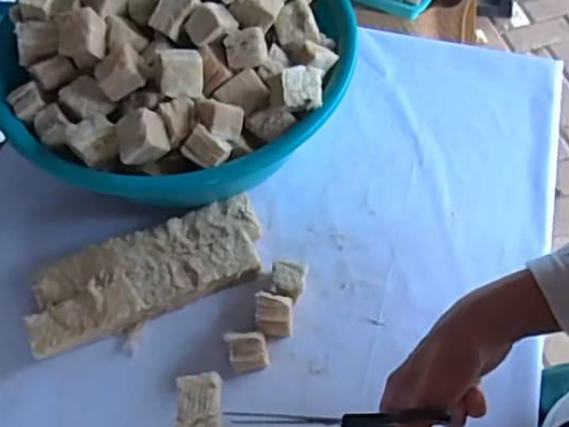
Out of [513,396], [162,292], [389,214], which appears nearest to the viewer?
[513,396]

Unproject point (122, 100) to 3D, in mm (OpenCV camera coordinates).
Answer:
(-146, -101, 535)

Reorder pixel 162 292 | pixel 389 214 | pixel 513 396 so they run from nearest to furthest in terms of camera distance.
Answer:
pixel 513 396, pixel 162 292, pixel 389 214

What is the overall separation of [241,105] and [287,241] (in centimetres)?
14.5

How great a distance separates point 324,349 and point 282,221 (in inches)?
5.47

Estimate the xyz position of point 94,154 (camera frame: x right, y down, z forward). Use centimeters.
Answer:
(-16.2, -5.0, 50.8)

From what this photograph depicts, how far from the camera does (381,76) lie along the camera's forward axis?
0.711 metres

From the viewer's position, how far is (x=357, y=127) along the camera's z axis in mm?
671

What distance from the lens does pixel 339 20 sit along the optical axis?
607 mm

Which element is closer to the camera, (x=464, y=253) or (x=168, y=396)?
(x=168, y=396)

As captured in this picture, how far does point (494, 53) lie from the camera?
711mm

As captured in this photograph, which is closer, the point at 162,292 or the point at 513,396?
the point at 513,396

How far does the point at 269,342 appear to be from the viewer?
548 millimetres

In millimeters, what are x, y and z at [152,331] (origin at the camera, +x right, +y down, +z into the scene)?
(-123, 110, 554)

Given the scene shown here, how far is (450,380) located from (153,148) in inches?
11.46

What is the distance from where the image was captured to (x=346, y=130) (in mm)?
669

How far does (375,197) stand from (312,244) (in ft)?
0.286

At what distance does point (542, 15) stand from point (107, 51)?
5.539 ft

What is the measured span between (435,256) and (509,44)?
1460 mm

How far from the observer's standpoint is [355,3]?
1.332 m

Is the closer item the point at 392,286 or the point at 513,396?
the point at 513,396

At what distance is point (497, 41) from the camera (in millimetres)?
1854

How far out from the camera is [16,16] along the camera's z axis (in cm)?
57.8
